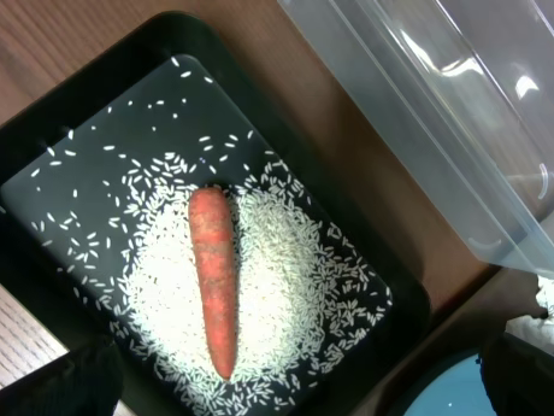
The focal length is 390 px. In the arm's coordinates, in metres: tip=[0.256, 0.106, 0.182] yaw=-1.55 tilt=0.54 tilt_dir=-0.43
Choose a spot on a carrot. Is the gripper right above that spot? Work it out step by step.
Carrot: pixel (208, 209)
Where the gripper would land: (232, 273)
Offset right in the image ≈ -0.016 m
Offset up in the image ≈ 0.042 m
Image right, in the arm's axes = (cos(yaw), sin(yaw)) = (cos(-1.55), sin(-1.55)) = (0.021, -1.000)
Image up, in the arm's axes = (-sin(yaw), cos(yaw)) = (1.000, 0.021)
Move = offset right · image right + offset up · image up = -0.016 · (0.021, -1.000) + 0.042 · (1.000, 0.021) = (0.042, 0.017) m
Goal = tip + move = (0.256, 0.106) + (0.042, 0.017) = (0.298, 0.123) m
Distance to move = √(0.042² + 0.017²) = 0.045 m
Lined up (within 0.02 m)? 0.045 ≥ 0.02, so no
